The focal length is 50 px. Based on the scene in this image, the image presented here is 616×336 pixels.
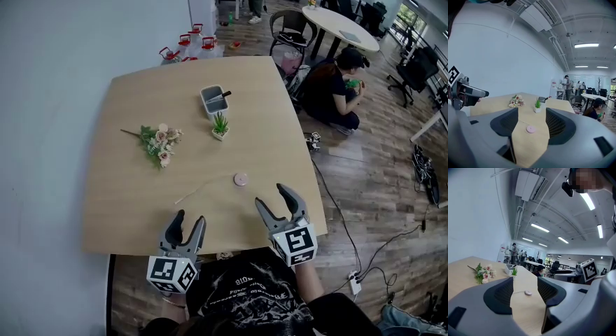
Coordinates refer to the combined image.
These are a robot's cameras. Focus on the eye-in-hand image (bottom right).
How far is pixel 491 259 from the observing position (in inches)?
59.10

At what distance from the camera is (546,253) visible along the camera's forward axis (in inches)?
219.99

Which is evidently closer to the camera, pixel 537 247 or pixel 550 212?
pixel 550 212

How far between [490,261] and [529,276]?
2.161ft

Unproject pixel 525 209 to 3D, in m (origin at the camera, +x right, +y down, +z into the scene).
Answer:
(-0.333, -2.730, 2.616)

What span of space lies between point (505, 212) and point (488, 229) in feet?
3.703

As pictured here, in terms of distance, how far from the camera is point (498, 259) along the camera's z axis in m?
2.193

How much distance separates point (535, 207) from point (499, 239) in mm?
2671

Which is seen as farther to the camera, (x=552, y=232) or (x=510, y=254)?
(x=552, y=232)

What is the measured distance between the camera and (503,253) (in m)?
2.351

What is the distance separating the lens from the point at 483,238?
802 mm

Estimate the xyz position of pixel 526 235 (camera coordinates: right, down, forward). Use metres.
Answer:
(-0.604, -1.862, 5.241)

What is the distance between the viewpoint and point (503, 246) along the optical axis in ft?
7.849

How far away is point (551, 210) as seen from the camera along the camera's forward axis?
1.955 metres

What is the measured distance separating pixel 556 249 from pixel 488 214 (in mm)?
5852

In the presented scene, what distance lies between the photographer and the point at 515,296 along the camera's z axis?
222mm

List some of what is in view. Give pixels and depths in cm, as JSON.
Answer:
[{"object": "tape measure", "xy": [528, 293], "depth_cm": 27.5}]
